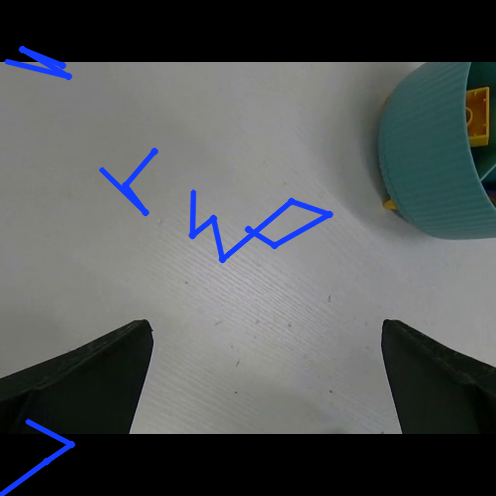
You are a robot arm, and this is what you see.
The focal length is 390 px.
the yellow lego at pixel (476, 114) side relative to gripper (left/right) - right
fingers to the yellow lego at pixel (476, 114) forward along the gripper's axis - 16.2cm
